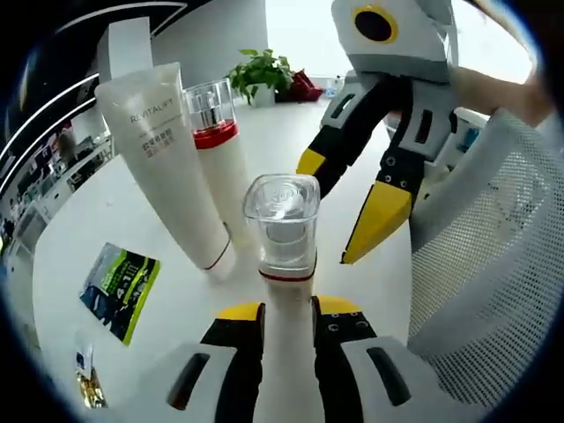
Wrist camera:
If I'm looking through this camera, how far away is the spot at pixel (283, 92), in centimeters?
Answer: I'd say 89.7 centimeters.
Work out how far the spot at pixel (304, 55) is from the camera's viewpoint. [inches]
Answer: Estimated at 66.2 inches.
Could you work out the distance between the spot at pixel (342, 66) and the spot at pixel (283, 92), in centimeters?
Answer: They're about 148.3 centimeters apart.
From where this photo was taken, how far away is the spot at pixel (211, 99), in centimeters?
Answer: It's roughly 11.1 centimeters from the lens.
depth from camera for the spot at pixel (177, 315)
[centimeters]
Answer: Roughly 14.2 centimeters.
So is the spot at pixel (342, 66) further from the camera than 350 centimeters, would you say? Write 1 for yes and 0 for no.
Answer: 0
